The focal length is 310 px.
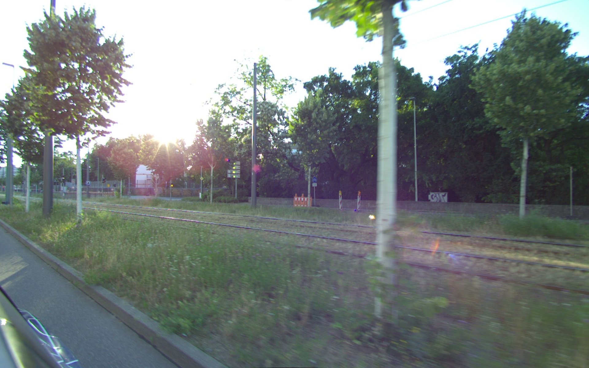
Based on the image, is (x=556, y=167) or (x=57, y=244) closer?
(x=57, y=244)

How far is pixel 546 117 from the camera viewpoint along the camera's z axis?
9807 millimetres

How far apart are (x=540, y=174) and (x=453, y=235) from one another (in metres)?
16.3

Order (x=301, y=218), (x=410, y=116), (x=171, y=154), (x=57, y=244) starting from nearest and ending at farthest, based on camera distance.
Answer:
(x=57, y=244) < (x=301, y=218) < (x=410, y=116) < (x=171, y=154)

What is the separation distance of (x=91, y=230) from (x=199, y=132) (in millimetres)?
16005

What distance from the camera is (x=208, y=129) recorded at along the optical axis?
2394 centimetres

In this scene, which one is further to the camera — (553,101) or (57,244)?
(553,101)

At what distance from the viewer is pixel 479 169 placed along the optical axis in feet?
70.1

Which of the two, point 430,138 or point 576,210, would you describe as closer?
point 576,210

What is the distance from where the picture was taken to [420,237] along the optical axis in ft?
27.8

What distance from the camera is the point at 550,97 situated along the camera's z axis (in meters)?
9.89

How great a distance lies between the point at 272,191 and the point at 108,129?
2667cm

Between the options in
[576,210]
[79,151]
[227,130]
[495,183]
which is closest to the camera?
[79,151]

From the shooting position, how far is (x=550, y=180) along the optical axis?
2006 cm

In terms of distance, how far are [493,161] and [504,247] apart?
1743 cm

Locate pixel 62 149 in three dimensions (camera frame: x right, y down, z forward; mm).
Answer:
(-12163, -1757, 16383)

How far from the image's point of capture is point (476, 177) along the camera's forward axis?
850 inches

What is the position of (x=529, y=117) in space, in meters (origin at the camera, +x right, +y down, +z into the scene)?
(7.86, -2.09, 10.02)

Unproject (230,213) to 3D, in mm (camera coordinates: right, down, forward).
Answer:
(-3396, 1673, 17430)

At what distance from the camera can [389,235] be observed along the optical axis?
867 cm

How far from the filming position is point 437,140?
1000 inches

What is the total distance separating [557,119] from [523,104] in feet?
3.32

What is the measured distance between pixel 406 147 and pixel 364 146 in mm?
3865
